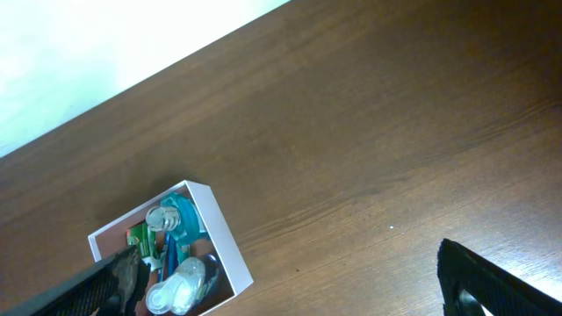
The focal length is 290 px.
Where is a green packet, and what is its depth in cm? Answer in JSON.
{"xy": [141, 236], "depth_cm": 50.6}
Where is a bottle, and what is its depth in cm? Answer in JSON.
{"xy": [172, 218], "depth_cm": 36.4}
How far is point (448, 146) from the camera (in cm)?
47.6
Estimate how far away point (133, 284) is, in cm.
8.5
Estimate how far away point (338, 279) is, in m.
0.465
